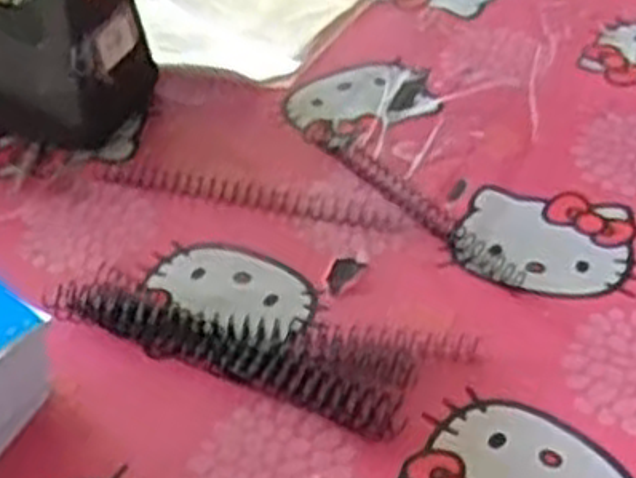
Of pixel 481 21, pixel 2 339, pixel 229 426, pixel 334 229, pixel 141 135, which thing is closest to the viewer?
pixel 2 339

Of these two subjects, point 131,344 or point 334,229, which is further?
point 334,229

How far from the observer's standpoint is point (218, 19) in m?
0.698

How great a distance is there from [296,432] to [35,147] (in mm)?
237

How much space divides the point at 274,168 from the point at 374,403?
0.535 ft

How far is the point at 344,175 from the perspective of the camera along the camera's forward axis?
54.7 centimetres

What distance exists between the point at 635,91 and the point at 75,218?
12.11 inches

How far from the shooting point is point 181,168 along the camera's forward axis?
21.73 inches

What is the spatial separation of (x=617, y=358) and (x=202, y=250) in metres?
0.190

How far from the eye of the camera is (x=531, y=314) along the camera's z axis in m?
0.474

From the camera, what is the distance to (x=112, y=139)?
0.581 m

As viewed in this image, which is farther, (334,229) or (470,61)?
(470,61)

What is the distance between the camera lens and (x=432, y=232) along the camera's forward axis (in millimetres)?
514

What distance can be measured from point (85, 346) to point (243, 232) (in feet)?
0.329

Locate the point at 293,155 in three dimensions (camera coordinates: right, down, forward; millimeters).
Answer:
(-13, -42, 559)

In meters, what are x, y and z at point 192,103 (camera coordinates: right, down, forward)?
(-0.070, -0.075, 0.606)

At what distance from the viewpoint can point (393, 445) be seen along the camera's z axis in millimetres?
416

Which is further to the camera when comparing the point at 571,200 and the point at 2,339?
the point at 571,200

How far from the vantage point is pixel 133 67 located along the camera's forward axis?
1.971ft

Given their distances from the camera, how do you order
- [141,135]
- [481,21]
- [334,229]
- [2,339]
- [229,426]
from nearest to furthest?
1. [2,339]
2. [229,426]
3. [334,229]
4. [141,135]
5. [481,21]

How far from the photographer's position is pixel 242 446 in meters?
0.421

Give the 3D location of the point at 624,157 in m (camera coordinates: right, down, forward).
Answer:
(0.153, -0.041, 0.558)

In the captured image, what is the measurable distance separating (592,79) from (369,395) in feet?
0.892
